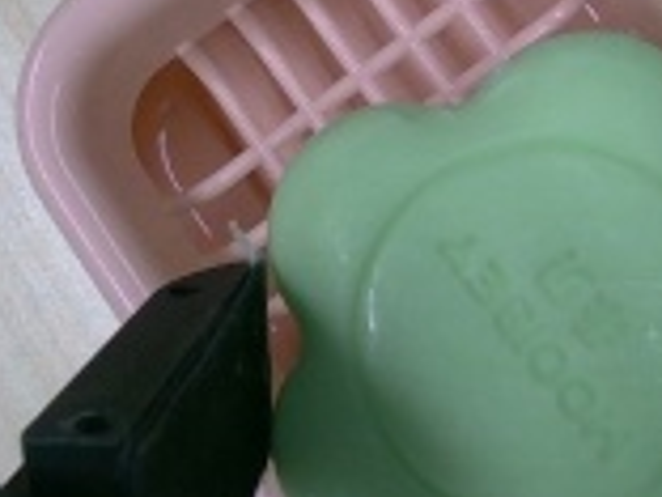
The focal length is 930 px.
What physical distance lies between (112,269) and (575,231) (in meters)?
0.06

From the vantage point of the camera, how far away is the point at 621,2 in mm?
116

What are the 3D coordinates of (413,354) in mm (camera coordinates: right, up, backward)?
(9, -11, -94)

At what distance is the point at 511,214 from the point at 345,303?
19mm

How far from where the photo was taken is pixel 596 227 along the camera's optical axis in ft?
0.29

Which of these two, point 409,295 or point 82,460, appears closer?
point 82,460

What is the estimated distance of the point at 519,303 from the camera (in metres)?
0.09

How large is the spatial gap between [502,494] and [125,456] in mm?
42

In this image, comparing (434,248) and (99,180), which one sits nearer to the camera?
(434,248)

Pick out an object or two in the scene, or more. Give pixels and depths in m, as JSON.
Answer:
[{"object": "slotted dish", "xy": [125, 65], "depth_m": 0.125}]

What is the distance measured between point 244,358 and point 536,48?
0.147 ft

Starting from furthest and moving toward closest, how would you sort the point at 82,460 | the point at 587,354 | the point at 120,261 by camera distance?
1. the point at 120,261
2. the point at 587,354
3. the point at 82,460

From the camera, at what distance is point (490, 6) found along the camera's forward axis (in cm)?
12.5

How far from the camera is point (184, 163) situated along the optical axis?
0.432 feet

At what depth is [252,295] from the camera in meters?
0.09

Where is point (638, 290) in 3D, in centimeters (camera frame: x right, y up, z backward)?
(3.1, -0.4, -8.9)

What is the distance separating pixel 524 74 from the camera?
0.10 meters

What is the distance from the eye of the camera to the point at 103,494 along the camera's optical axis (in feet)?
0.22
